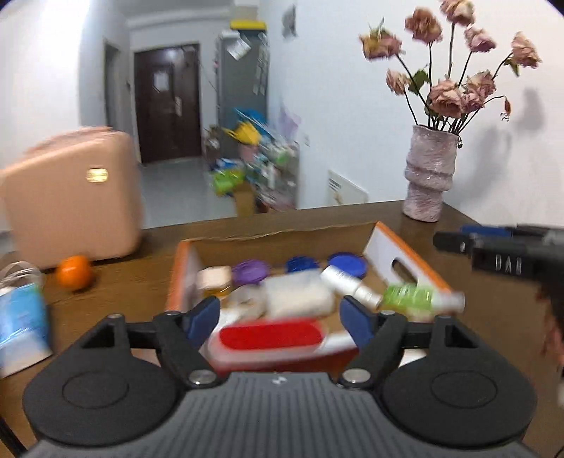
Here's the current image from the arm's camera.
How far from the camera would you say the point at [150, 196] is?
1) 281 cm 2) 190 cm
1
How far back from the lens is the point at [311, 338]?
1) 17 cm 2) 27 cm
2
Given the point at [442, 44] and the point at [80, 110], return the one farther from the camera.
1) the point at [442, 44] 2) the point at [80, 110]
2
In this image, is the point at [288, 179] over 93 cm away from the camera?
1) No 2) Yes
2
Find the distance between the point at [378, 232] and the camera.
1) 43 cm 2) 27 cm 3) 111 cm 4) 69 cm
1
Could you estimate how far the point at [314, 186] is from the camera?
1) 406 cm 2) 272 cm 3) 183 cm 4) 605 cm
3
